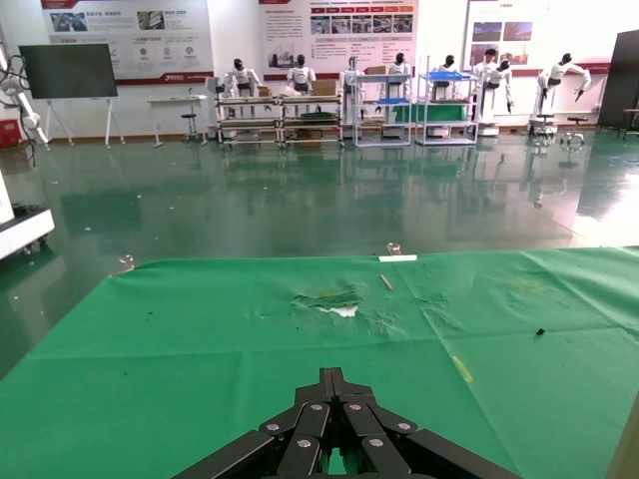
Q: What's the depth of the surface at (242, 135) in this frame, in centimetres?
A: About 522.3cm
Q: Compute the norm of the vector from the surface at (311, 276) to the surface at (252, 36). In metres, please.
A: About 5.351m
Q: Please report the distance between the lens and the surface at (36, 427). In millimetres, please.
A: About 392mm
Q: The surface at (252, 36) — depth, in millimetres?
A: About 5196mm
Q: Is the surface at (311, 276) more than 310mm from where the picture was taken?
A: Yes
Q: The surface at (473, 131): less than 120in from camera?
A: No
